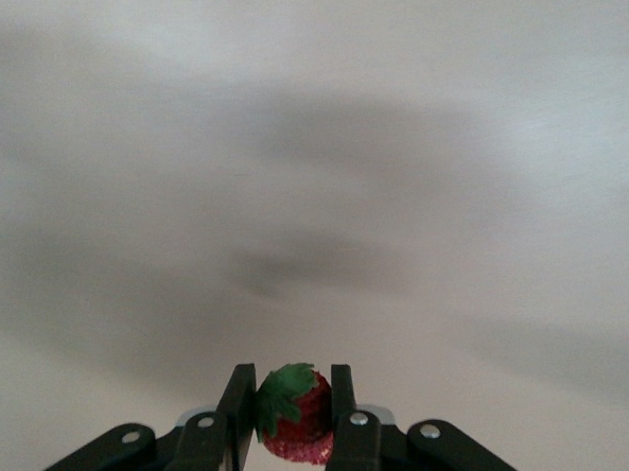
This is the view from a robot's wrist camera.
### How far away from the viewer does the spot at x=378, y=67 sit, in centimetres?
24.2 centimetres

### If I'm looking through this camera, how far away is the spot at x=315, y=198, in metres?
0.275 metres

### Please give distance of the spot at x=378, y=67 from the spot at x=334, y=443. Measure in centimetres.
20.9 centimetres

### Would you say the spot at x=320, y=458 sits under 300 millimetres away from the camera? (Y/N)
Y

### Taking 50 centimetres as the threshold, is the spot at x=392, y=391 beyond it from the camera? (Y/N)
N

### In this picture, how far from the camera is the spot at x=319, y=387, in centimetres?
14.2 centimetres

